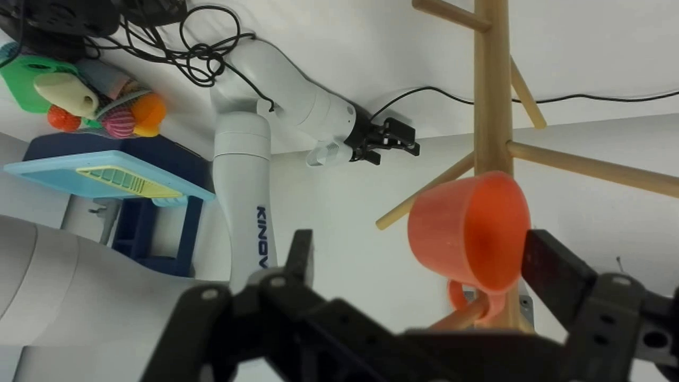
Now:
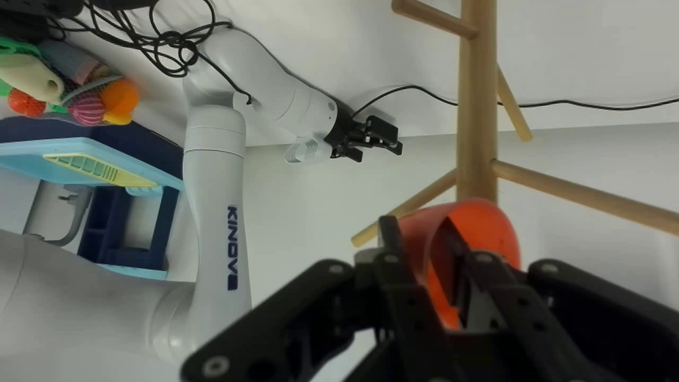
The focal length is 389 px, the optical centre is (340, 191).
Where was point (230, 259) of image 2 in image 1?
[261, 256]
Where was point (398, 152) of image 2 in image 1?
[415, 152]
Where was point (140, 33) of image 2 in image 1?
[170, 49]
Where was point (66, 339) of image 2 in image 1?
[115, 332]
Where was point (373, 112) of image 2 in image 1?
[390, 115]
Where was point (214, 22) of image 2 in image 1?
[239, 34]
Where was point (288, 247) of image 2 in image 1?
hidden
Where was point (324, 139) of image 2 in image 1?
[345, 142]
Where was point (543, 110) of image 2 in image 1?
[560, 104]
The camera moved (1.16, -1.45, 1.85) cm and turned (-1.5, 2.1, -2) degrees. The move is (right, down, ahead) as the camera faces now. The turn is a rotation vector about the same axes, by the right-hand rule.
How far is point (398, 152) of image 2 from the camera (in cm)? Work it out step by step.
In image 1: (415, 152)
Lens distortion: small
Corrected for the turn = (415, 152) rotated by (1.5, -2.1, 2) degrees = (402, 144)
Shift in y = 144 - 152 = -8 px, too small to triangulate
Depth by eye ~ 68.4 cm
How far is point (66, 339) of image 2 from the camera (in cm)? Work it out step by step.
In image 1: (115, 332)
Lens distortion: small
Corrected for the turn = (115, 332) rotated by (1.5, -2.1, 2) degrees = (93, 315)
Shift in x = 93 - 66 = 27 px
Pixels from centre = 93 - 340 = -247 px
Depth = (focal length * move right - pixels from centre * move ahead) / shift = (389 * 1.16 - (-247) * 1.85) / 27 = (451.24 - (-456.95)) / 27 = 908.19 / 27 = 33.6 cm
